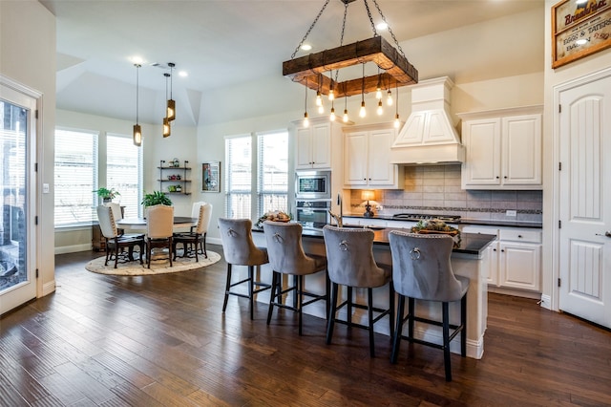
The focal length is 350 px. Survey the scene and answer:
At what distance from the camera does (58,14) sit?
448cm

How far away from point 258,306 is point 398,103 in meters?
3.81

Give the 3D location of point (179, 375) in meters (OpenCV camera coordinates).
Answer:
(-0.89, 1.22, 2.50)

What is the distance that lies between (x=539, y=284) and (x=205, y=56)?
587cm

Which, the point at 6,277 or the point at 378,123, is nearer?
the point at 6,277

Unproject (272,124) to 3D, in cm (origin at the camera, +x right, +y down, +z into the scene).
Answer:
(-70, -166, 746)

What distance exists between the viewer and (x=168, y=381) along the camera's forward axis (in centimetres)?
242

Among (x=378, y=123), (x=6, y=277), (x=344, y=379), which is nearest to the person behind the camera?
(x=344, y=379)

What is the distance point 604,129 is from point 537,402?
9.08 feet

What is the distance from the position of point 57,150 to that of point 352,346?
23.8 ft

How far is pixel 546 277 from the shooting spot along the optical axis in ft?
13.4

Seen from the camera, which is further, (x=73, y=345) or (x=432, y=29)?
(x=432, y=29)

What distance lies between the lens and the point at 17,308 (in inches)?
151

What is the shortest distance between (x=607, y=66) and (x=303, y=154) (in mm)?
4152

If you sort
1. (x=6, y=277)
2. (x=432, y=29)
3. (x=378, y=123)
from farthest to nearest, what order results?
(x=378, y=123) → (x=432, y=29) → (x=6, y=277)

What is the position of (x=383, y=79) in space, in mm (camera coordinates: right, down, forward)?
(805, -1279, 3656)

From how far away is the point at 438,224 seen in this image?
9.45 feet

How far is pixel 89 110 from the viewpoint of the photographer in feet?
24.6

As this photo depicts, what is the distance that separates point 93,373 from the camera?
252 centimetres

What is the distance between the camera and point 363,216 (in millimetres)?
5727

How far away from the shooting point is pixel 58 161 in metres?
7.24

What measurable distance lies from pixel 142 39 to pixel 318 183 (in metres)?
3.46

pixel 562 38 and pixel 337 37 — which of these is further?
pixel 337 37
